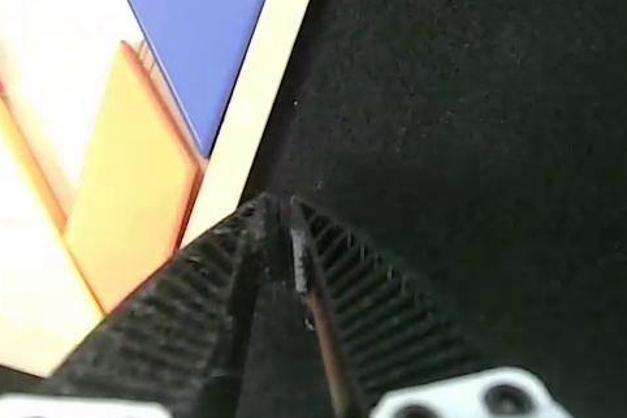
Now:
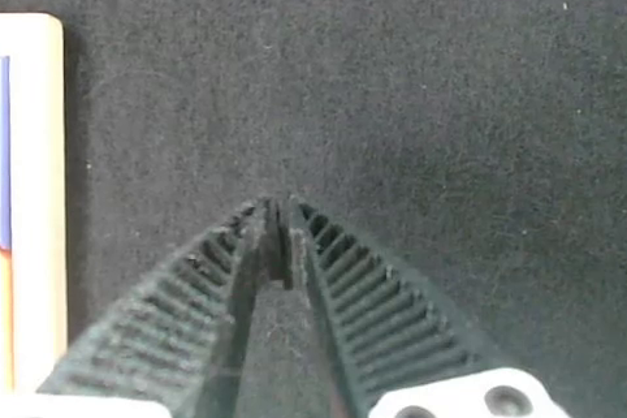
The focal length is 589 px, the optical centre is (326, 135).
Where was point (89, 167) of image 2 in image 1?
[295, 104]
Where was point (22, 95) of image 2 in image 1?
[271, 11]
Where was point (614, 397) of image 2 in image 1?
out of view
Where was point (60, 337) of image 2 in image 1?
hidden
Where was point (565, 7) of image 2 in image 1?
out of view
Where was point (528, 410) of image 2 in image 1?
on the gripper
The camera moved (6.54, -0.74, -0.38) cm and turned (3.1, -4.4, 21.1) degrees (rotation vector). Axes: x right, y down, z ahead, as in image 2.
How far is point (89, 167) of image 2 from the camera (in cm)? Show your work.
Same point in image 1: (295, 104)
Lens distortion: small
With the camera's turn undone = (295, 104) rotated by (-3.1, 4.4, -21.1) degrees = (336, 140)
Disparity in x = 336 - 89 = 247 px
Pixels from centre = 336 - 326 = 10 px
Depth = (focal length * move right - pixels from centre * move ahead) / disparity = (589 * 6.54 - 10 * (-0.38)) / 247 = (3852.06 - (-3.8)) / 247 = 3855.86 / 247 = 15.6 cm
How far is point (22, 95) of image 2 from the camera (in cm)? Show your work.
Same point in image 1: (271, 11)
Lens distortion: small
With the camera's turn undone = (271, 11) rotated by (-3.1, 4.4, -21.1) degrees = (281, 63)
Disparity in x = 281 - 22 = 259 px
Pixels from centre = 281 - 326 = -45 px
Depth = (focal length * move right - pixels from centre * move ahead) / disparity = (589 * 6.54 - (-45) * (-0.38)) / 259 = (3852.06 - 17.1) / 259 = 3834.96 / 259 = 14.8 cm
